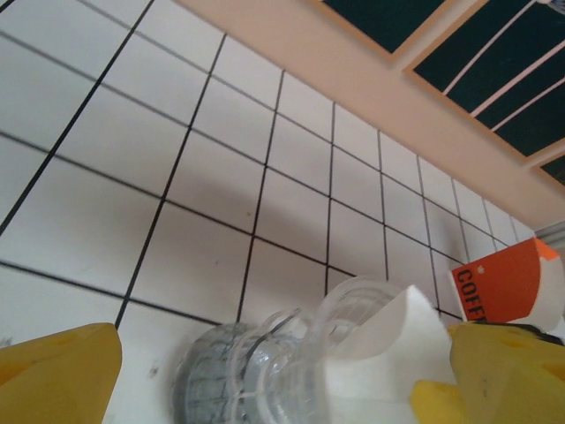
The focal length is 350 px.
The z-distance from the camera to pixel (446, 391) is 0.164 meters.
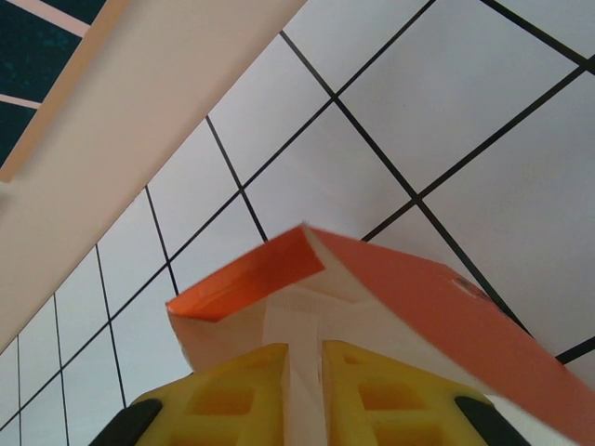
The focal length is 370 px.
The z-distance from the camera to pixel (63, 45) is 0.258 meters.
